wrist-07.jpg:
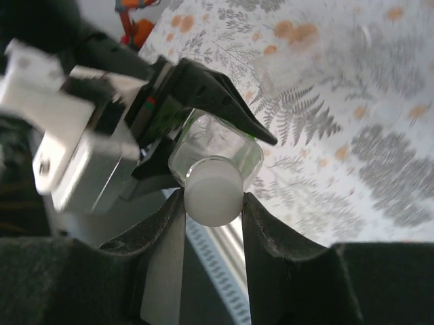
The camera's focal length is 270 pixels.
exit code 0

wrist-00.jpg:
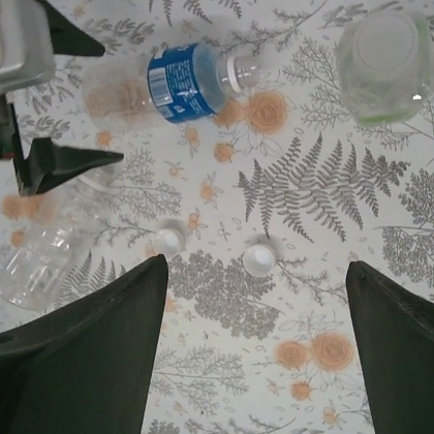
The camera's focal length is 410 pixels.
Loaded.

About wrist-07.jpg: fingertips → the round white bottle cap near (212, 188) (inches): 0.6
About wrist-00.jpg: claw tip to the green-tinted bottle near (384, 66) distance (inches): 4.8
